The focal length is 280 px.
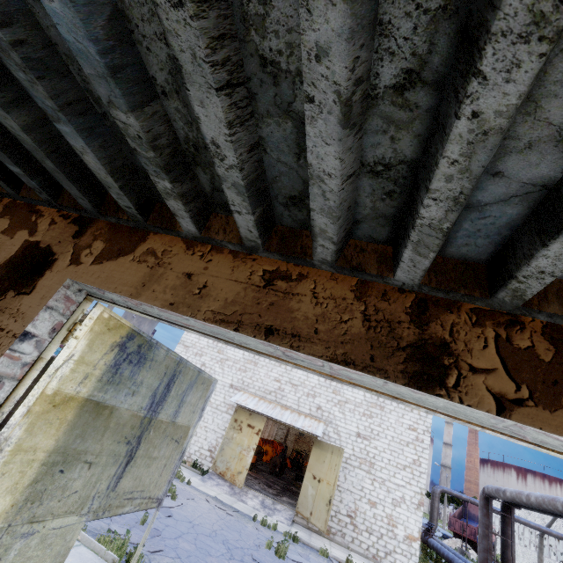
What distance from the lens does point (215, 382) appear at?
4598 millimetres

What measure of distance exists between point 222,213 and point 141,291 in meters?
0.83

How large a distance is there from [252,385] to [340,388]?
6123mm

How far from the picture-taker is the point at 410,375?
60.6 inches

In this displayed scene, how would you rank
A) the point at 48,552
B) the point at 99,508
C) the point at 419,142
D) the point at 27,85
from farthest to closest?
the point at 99,508 > the point at 48,552 > the point at 27,85 > the point at 419,142

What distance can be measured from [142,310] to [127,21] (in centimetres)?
175

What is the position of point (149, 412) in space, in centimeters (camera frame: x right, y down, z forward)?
(-156, 154, 332)

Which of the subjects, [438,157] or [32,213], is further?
[32,213]

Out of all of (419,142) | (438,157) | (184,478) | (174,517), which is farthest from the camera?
(184,478)

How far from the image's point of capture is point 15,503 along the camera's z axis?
2164mm

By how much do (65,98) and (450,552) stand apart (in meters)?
27.0

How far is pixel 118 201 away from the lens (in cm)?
216

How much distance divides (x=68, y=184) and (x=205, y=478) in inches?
737

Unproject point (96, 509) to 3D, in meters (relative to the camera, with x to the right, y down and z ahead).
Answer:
(-1.90, 2.34, 2.88)

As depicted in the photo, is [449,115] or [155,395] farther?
[155,395]

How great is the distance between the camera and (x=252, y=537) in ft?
35.6

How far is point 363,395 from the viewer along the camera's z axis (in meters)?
18.7

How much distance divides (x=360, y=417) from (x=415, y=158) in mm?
19740

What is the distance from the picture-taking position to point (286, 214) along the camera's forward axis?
73.4 inches

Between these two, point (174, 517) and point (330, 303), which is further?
point (174, 517)

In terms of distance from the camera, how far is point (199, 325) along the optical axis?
78.3 inches

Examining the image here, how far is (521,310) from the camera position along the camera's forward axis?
159 cm

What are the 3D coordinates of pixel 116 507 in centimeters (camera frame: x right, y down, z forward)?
(-183, 251, 313)
